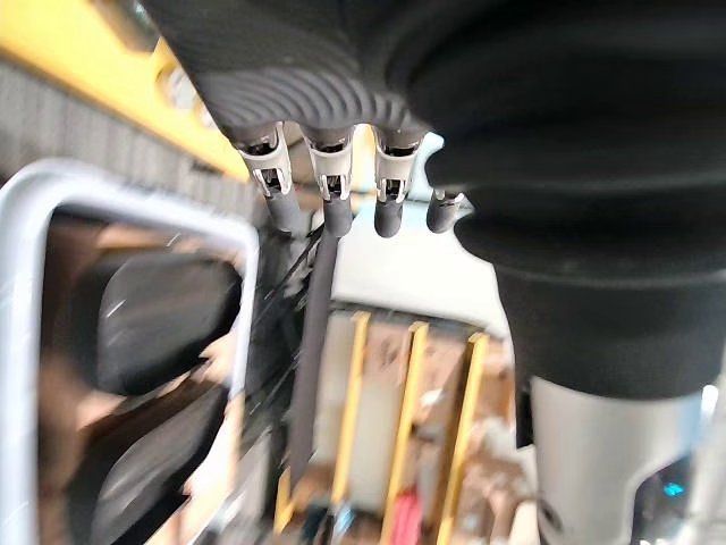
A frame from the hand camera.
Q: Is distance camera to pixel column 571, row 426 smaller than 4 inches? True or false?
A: True
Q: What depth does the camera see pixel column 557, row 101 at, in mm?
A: 48 millimetres
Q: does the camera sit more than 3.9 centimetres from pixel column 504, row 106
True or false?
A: True
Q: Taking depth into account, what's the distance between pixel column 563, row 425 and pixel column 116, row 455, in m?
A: 0.381 metres
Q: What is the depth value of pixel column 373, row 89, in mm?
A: 70 millimetres
